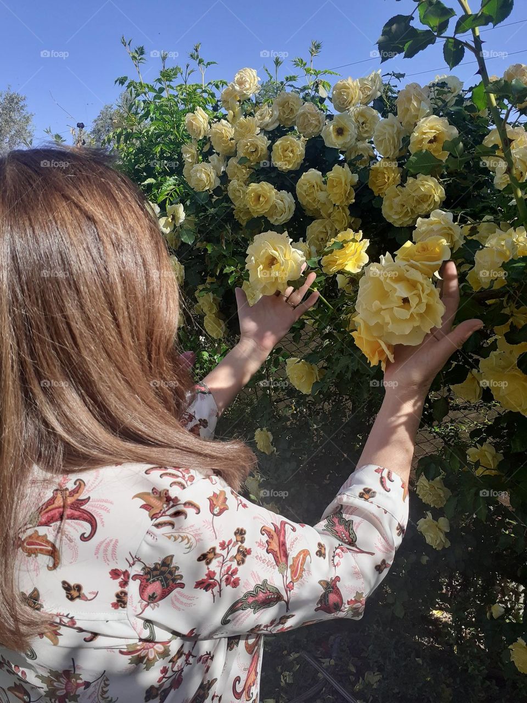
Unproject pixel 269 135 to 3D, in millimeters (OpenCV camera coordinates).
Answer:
(22, -838, 2008)

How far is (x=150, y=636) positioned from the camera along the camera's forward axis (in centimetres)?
80

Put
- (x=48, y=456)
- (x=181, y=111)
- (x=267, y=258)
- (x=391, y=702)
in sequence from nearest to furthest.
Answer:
(x=48, y=456)
(x=267, y=258)
(x=391, y=702)
(x=181, y=111)

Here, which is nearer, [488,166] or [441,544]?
[488,166]

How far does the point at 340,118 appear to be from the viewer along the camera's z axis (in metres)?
1.67

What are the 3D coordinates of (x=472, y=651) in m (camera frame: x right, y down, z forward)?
(0.72, 1.04, 1.79)

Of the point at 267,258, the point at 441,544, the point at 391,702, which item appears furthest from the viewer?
the point at 391,702

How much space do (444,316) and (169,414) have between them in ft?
1.81

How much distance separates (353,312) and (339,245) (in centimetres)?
19

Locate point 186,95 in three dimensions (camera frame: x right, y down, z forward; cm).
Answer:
(-42, -139, 281)

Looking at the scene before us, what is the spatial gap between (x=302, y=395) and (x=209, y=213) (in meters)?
0.84

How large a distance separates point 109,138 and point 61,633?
3.57 m

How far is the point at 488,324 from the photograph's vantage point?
1.11 metres

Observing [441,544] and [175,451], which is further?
[441,544]

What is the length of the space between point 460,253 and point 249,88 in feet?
4.48

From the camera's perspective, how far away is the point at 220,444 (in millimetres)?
1015

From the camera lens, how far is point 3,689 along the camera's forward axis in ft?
2.94

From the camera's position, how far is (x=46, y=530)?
0.76 m

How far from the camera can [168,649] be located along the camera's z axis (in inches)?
32.7

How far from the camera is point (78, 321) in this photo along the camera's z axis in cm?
83

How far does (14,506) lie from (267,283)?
0.80m

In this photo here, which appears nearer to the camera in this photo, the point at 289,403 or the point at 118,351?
the point at 118,351

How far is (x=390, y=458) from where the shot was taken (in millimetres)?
983
